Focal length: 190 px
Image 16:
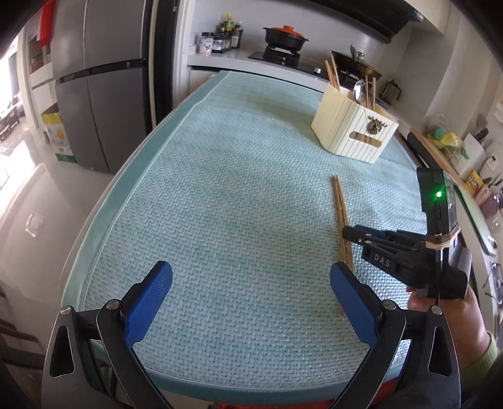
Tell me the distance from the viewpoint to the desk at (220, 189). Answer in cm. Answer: 25.6
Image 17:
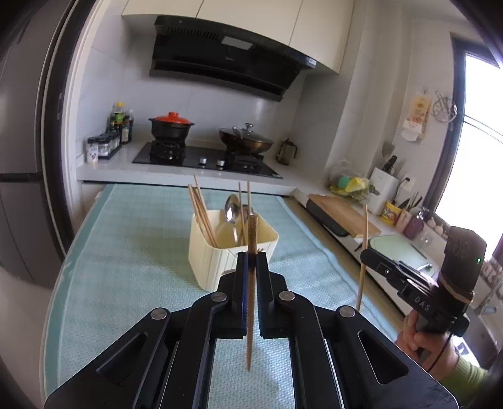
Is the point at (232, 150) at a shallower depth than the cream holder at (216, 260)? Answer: no
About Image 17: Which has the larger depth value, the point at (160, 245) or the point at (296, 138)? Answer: point at (296, 138)
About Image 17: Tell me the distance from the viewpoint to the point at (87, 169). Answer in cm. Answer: 56.6
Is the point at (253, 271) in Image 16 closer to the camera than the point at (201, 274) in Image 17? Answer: yes
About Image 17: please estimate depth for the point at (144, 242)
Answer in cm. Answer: 44.0
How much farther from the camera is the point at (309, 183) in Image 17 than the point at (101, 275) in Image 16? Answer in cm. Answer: 94.9
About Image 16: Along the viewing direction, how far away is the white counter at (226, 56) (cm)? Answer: 63.2
